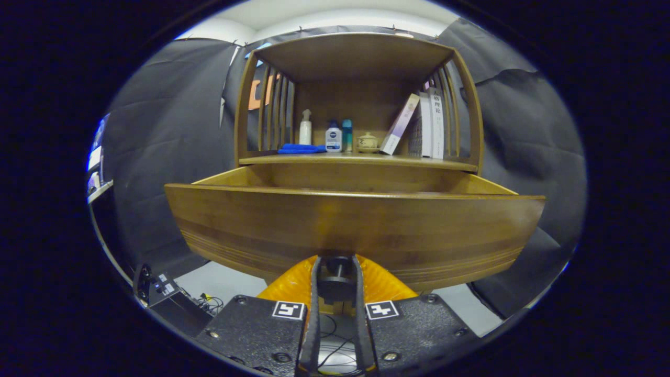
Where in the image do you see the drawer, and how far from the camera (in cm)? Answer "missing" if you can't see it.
(356, 225), 14.0cm

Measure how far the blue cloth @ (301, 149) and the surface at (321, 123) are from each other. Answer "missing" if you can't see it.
about 20.0cm

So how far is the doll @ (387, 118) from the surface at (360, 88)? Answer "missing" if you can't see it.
missing

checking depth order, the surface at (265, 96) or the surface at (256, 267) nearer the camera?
the surface at (256, 267)

